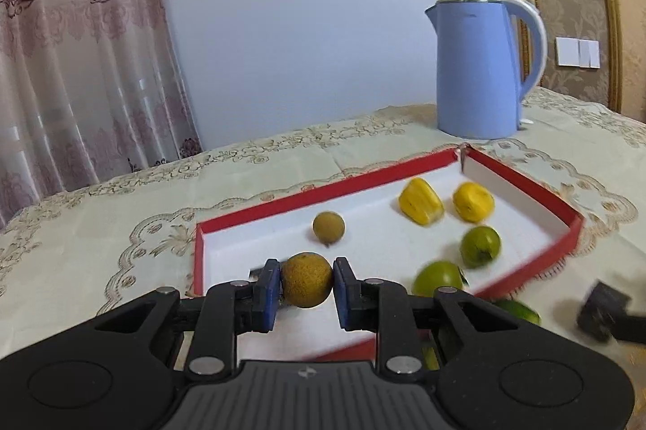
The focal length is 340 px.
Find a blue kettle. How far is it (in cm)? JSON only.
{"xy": [479, 87], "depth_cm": 45.4}
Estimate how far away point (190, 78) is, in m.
1.23
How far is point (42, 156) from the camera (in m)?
0.73
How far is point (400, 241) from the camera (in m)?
0.29
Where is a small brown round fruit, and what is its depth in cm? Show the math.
Position in the image: (327, 225)
Edge pixels: (320, 213), (337, 241)
Apparent span = √((337 - 320)² + (241 - 213)²) = 33 px
Real span ≈ 2.9 cm
Distance = focal length × real span / apparent span = 340 × 2.9 / 33 = 29.9 cm
